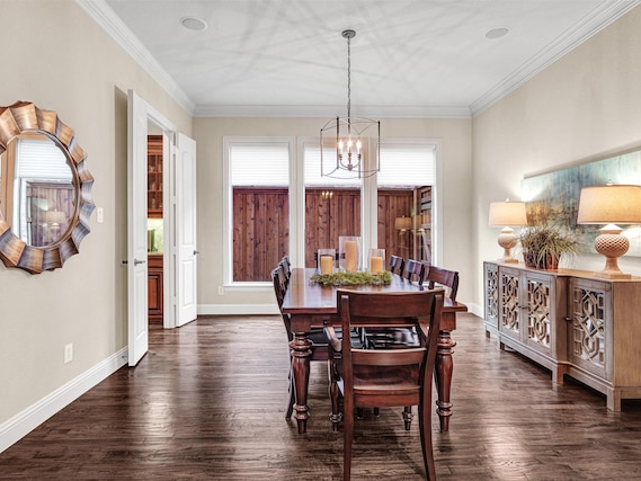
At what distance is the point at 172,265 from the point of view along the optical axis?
4.84 m

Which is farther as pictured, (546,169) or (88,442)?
(546,169)

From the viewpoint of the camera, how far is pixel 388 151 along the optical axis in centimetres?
582

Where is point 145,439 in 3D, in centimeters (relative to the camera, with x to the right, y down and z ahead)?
(-95, 109, 224)

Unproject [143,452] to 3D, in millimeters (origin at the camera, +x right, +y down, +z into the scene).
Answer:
(-912, 1092, 2111)

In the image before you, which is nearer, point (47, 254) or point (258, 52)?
point (47, 254)

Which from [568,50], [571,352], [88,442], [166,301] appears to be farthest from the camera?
[166,301]

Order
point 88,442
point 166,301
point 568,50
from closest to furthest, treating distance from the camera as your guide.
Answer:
1. point 88,442
2. point 568,50
3. point 166,301

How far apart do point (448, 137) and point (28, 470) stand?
18.3ft

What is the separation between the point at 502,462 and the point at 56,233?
113 inches

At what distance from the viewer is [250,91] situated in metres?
5.02

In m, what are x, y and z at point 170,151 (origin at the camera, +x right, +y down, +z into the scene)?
(-1.75, -1.04, 4.79)

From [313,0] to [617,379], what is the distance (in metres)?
3.29

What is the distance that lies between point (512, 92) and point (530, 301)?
2.55 metres

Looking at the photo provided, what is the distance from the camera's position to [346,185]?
6061 mm

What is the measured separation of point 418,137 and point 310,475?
15.8 ft

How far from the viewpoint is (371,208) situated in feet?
18.7

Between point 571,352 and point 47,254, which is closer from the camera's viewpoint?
point 47,254

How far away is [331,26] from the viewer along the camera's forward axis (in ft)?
11.3

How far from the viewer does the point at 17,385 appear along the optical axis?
7.29 feet

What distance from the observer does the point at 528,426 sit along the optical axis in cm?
241

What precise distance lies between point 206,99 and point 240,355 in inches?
132

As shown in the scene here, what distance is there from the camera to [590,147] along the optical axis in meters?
3.39
